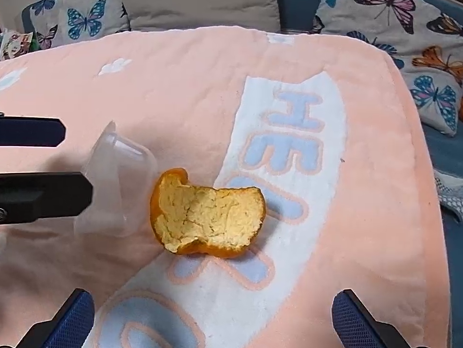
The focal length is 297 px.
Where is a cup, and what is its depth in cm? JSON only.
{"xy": [118, 187], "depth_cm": 13.6}
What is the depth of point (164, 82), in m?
0.28
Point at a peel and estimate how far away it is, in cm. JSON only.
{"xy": [208, 218], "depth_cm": 15.7}
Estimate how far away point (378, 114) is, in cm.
22.3
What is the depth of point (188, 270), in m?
0.16
